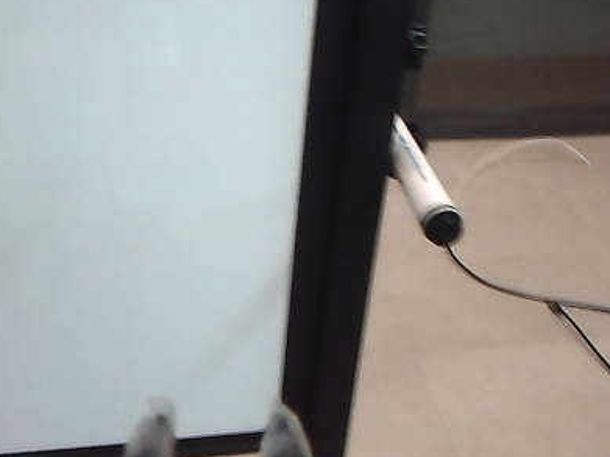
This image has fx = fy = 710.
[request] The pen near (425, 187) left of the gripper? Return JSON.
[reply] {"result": false}
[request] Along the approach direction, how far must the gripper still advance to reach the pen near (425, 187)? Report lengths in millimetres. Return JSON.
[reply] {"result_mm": 170}
